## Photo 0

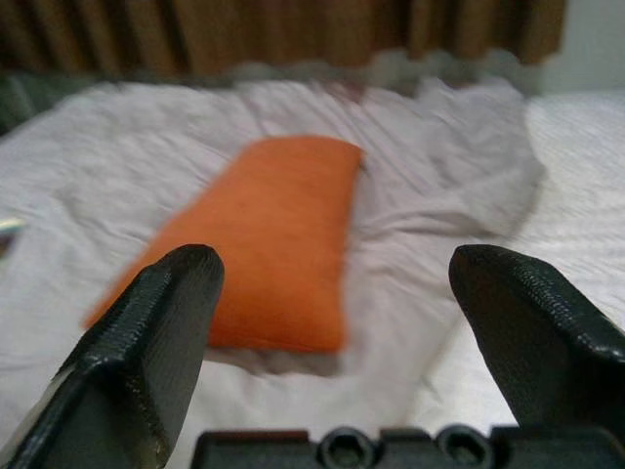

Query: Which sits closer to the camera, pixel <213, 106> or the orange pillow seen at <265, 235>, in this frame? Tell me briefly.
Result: The orange pillow seen at <265, 235> is nearer the lens.
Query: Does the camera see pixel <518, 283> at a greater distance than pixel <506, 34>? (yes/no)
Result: No
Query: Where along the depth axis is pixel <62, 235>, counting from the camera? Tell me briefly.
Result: Somewhere near 63.4 centimetres.
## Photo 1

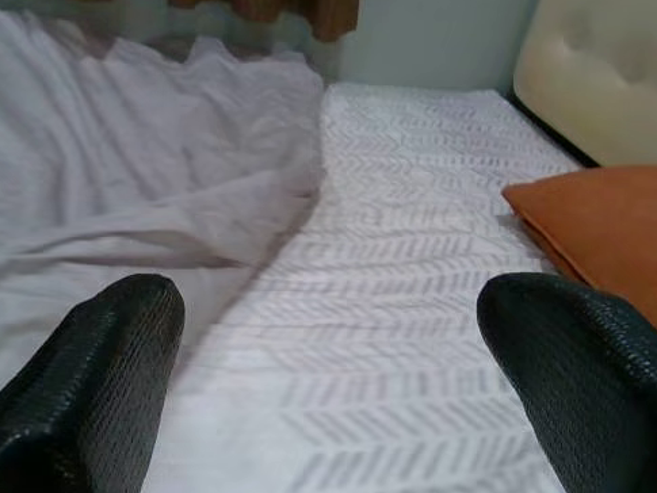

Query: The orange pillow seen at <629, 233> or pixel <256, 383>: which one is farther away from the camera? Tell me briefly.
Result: That's the orange pillow seen at <629, 233>.
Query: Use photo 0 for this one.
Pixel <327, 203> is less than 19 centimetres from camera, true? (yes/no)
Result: No
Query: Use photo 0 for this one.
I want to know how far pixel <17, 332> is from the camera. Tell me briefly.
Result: Roughly 48.2 centimetres from the viewpoint.
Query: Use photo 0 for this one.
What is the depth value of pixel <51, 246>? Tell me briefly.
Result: Depth: 61.4 centimetres.
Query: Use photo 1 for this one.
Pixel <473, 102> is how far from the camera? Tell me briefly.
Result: It's 111.4 centimetres away.
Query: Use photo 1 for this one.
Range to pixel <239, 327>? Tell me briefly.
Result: I'd say 50.4 centimetres.
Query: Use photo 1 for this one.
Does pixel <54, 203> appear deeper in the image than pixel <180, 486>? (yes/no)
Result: Yes
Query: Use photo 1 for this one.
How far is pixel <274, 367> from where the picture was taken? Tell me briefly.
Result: Looks like 47.4 centimetres.
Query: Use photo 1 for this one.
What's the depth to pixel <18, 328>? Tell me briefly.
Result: I'd say 36.8 centimetres.
